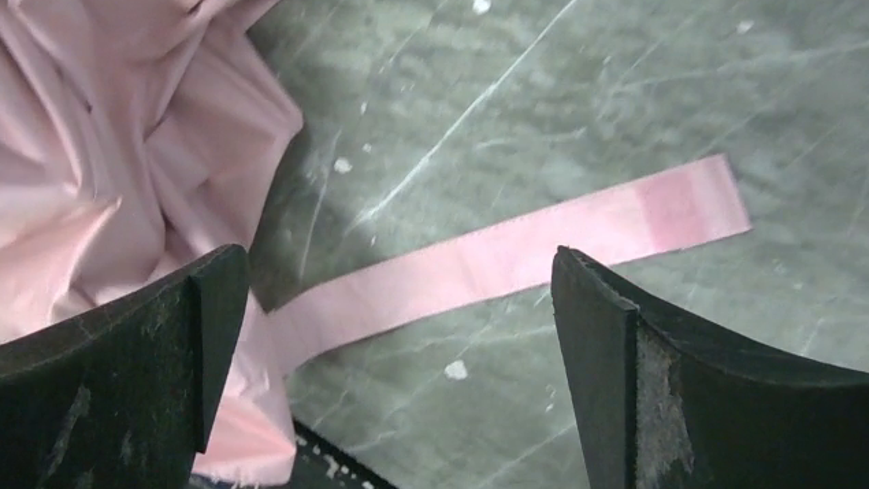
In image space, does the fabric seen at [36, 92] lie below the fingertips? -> Nope.
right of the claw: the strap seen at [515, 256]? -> Yep.
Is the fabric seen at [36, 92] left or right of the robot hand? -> left
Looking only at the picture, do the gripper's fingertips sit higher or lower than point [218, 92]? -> Lower.
